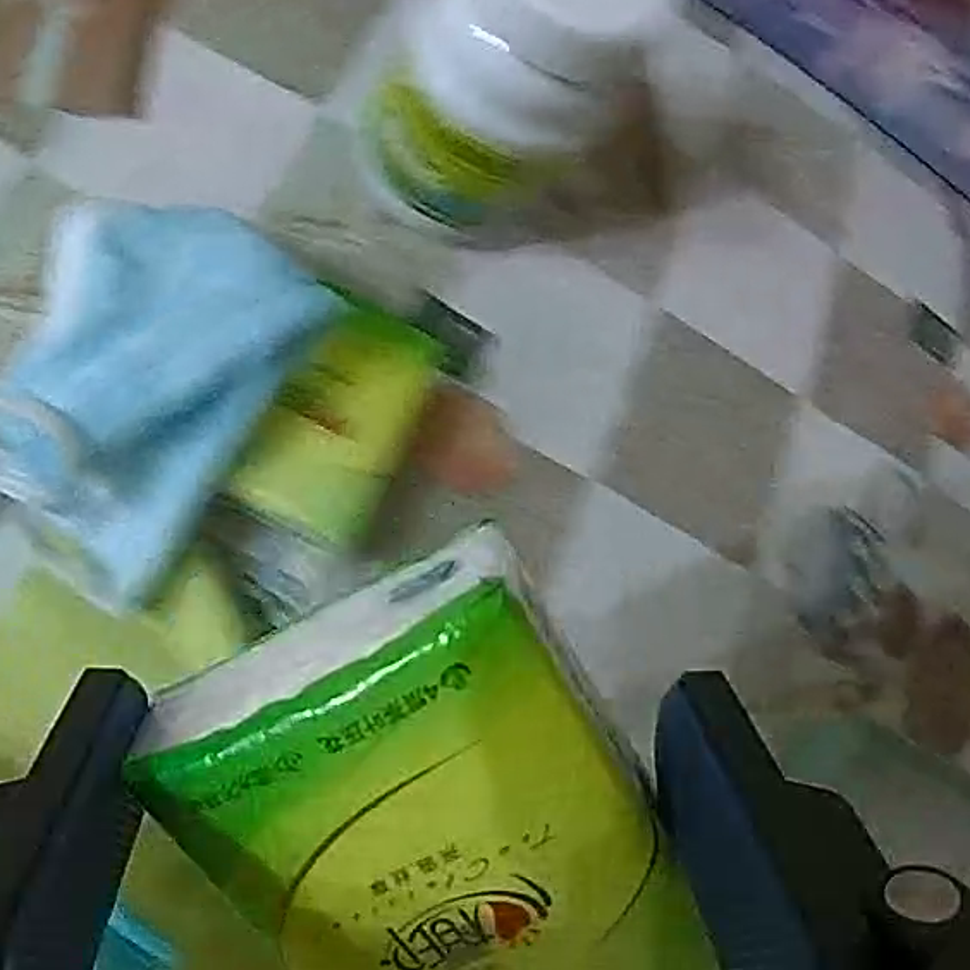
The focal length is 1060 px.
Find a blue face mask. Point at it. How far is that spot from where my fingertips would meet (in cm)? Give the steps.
Where the fingertips would meet: at (392, 697), depth ≈ 13.1 cm
Blue face mask: at (174, 331), depth ≈ 22.9 cm
Forward = object depth - fingertip depth = 22.9 - 13.1 = 9.8 cm
Right of the fingertips ≈ -4.8 cm
Down from the fingertips ≈ -5.5 cm
Straight-line distance = √(forward² + right² + down²) = √(9.8² + (-4.8)² + (-5.5)²) = 12.2 cm
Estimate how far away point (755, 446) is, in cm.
33.1
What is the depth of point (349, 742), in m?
0.101
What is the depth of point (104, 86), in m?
0.297
